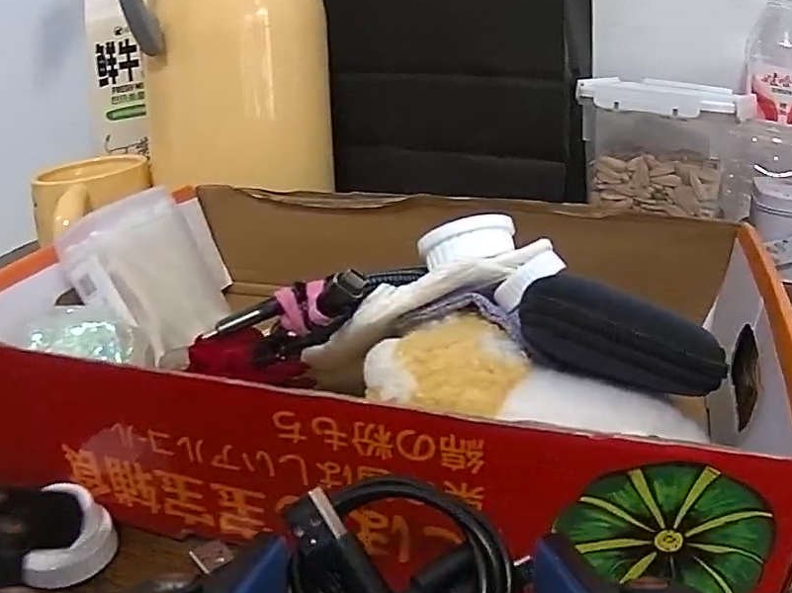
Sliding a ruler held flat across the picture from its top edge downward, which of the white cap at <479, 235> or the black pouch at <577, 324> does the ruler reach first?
The white cap

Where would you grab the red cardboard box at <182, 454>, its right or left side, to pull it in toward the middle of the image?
Right

